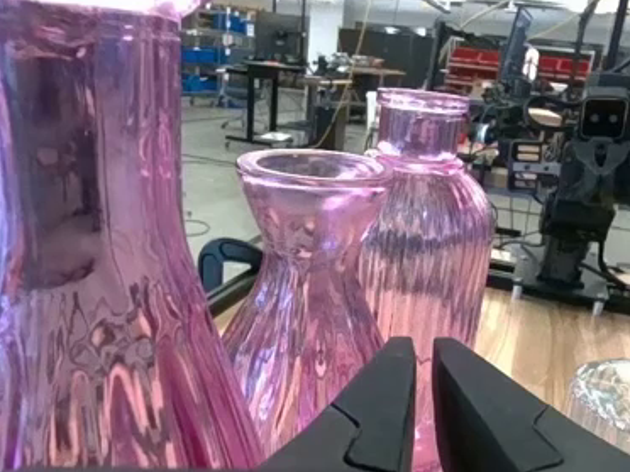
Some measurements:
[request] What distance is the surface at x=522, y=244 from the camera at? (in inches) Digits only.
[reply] 34.4
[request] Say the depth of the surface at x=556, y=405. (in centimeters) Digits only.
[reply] 48.2
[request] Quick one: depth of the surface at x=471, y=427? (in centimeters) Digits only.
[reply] 7.4
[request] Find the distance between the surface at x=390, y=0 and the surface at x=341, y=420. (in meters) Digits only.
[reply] 5.776
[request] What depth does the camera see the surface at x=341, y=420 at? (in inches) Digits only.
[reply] 2.7
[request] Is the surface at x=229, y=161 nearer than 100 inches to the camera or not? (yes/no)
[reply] No.
